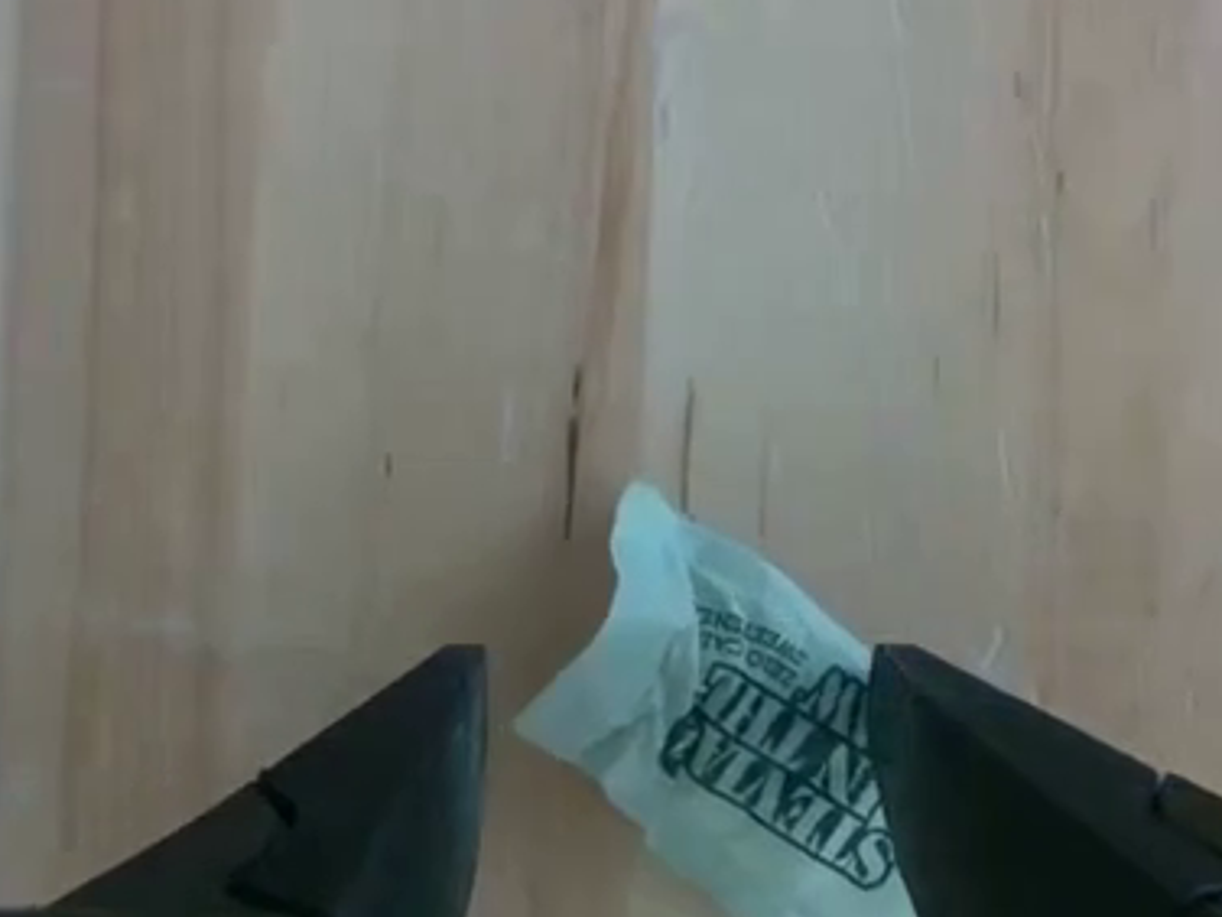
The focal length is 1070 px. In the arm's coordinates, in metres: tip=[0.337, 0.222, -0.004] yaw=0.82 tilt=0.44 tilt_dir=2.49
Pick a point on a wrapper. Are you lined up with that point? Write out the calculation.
Wrapper: at (755, 769)
Spot straight below the gripper: (704, 704)
Error right in the image ≈ 0.005 m
Error up in the image ≈ -0.007 m
Image right, in the arm's axes = (cos(yaw), sin(yaw)) = (cos(0.82), sin(0.82)) = (0.682, 0.731)
Image up, in the arm's axes = (-sin(yaw), cos(yaw)) = (-0.731, 0.682)
Move = error right × image right + error up × image up = 0.005 × (0.682, 0.731) + (-0.007) × (-0.731, 0.682) = (0.009, -0.001) m
New position = tip + move = (0.337, 0.222) + (0.009, -0.001) = (0.346, 0.221) m
Length of the move = √(0.009² + (-0.001)²) = 0.009 m
Lined up (within 0.02 m)? 0.009 < 0.02, so yes
